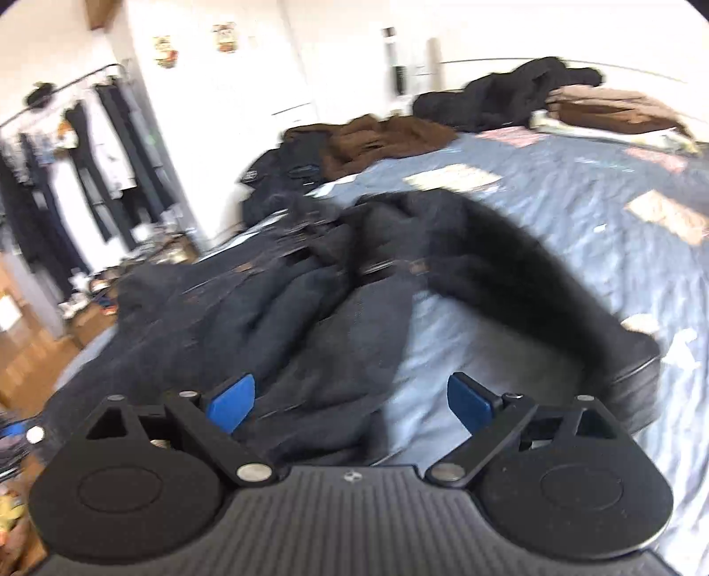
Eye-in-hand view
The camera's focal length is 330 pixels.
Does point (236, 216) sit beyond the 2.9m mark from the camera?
no
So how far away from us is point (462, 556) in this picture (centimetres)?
3.6cm
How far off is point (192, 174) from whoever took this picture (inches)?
64.3in
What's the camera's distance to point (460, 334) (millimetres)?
340mm
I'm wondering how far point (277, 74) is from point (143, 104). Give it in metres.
0.933m
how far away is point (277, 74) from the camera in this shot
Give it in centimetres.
182.5cm
